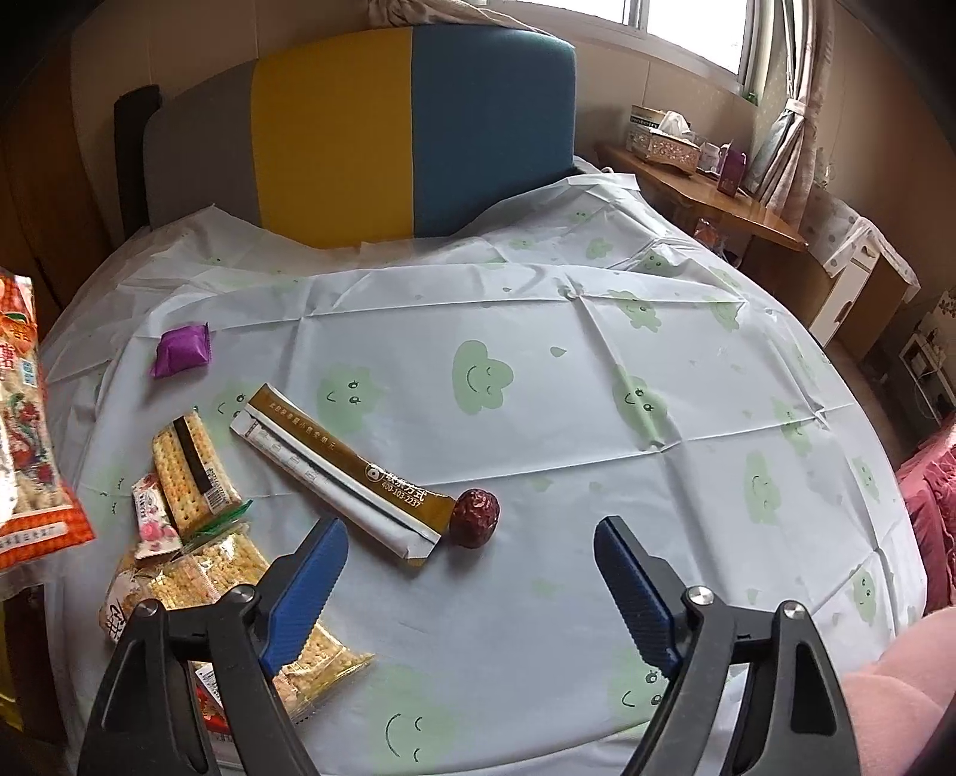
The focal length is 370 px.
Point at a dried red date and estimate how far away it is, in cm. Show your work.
Position in the image: (475, 517)
Opposite edges: (465, 547), (484, 490)
Span in pixels = √((484 - 465)² + (547 - 490)²) = 60 px
Actual span ≈ 3.3 cm
Distance = focal length × actual span / span in pixels = 370 × 3.3 / 60 = 20.4 cm
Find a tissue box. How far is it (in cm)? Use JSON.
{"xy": [664, 141], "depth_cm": 66.8}
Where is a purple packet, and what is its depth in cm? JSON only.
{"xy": [183, 350], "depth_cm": 24.4}
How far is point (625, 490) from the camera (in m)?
0.218
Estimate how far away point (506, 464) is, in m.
0.227
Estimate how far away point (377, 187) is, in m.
0.689
